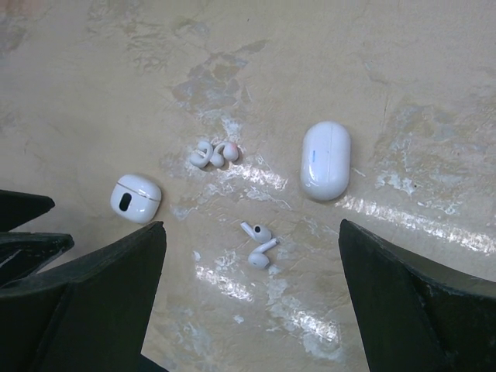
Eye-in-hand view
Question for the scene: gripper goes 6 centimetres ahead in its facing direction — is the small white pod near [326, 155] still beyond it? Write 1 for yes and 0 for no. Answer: 1
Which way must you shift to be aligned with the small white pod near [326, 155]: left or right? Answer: right
